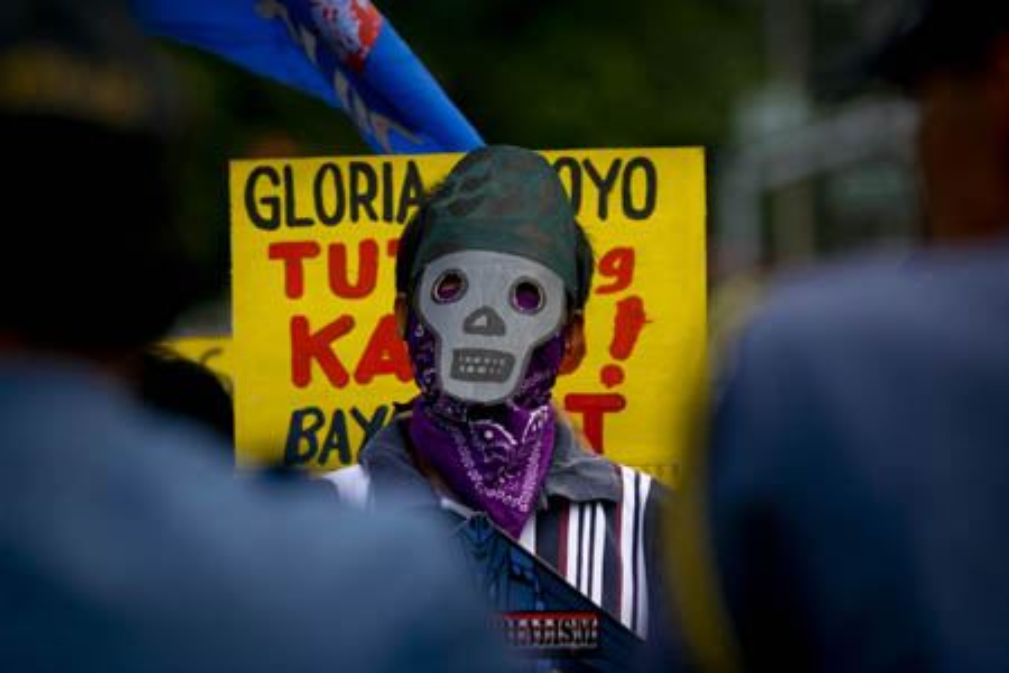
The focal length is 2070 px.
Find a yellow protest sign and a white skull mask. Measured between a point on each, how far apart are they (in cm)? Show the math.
Yellow protest sign: at (348, 301), depth ≈ 257.5 cm
White skull mask: at (487, 319), depth ≈ 222.2 cm
Difference in the image plane ≈ 17.8 cm
Depth difference = 257.5 − 222.2 = 35.3 cm
Total distance = √(difference in the image plane² + depth difference²) = √(17.8² + 35.3²) = 39.5 cm
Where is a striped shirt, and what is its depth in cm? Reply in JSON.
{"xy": [563, 521], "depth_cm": 219.5}
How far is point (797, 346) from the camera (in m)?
1.411
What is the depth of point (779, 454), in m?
1.408
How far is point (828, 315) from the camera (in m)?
1.413
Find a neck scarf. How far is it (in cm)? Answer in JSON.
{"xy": [487, 434], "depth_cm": 220.8}
